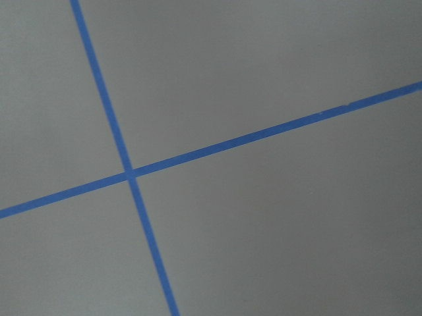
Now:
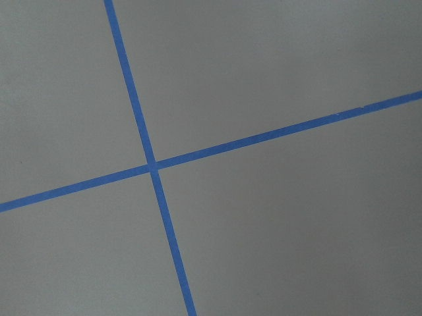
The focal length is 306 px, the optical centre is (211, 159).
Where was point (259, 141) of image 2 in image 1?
[239, 144]
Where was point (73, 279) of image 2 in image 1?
[57, 289]
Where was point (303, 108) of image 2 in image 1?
[284, 108]
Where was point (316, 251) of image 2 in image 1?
[301, 255]
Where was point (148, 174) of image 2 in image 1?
[126, 182]
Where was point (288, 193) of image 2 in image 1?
[271, 197]
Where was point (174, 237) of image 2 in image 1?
[155, 245]
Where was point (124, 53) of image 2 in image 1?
[96, 58]
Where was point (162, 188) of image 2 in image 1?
[141, 196]
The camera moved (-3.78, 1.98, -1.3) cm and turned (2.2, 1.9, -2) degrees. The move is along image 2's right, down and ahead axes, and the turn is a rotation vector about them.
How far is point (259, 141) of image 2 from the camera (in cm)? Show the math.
Same point in image 1: (239, 144)
Lens distortion: small
Without the rotation = (239, 144) rotated by (-2.2, -1.9, 2) degrees = (229, 157)
Disparity in x = 229 - 259 = -30 px
Pixels from centre = 229 - 211 = 18 px
Depth = (focal length · move right - pixels from centre · move ahead) / disparity = (306 · (-3.78) - 18 · (-1.3)) / (-30) = (-1156.68 - (-23.4)) / (-30) = -1133.28 / (-30) = 37.8 cm
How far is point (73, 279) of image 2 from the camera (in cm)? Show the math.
Same point in image 1: (57, 289)
Lens distortion: small
Without the rotation = (57, 289) rotated by (-2.2, -1.9, 2) degrees = (36, 300)
Disparity in x = 36 - 73 = -37 px
Pixels from centre = 36 - 211 = -175 px
Depth = (focal length · move right - pixels from centre · move ahead) / disparity = (306 · (-3.78) - (-175) · (-1.3)) / (-37) = (-1156.68 - 227.5) / (-37) = -1384.18 / (-37) = 37.4 cm
